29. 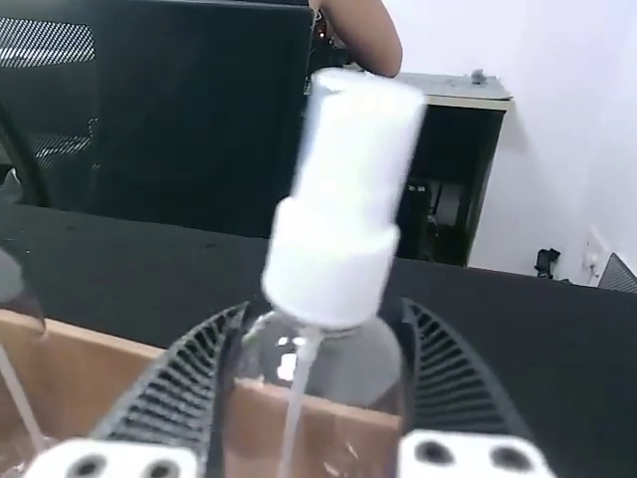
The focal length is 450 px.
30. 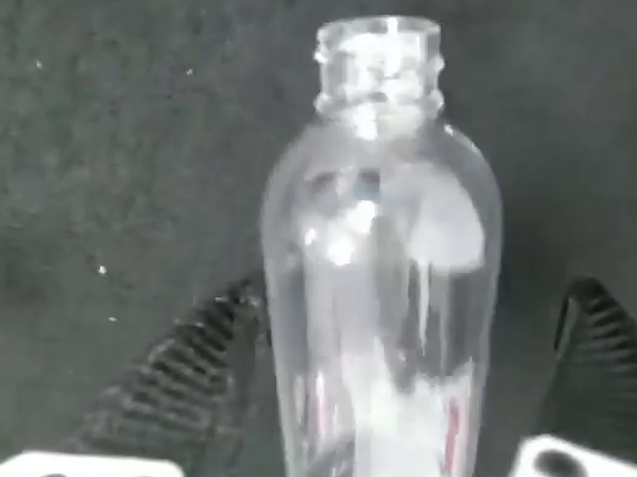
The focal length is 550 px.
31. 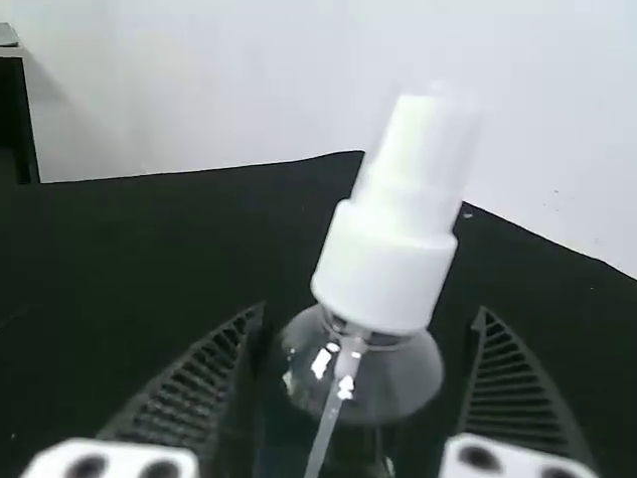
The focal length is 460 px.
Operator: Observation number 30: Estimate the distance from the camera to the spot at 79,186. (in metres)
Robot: 0.123
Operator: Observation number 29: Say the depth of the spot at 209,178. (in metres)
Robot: 0.636
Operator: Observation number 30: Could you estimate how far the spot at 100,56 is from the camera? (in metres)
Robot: 0.110
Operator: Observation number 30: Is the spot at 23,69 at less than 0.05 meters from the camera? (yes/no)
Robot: no
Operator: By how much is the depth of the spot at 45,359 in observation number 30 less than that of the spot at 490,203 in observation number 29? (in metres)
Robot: 1.306
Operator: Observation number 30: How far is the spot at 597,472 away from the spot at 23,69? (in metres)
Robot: 0.122
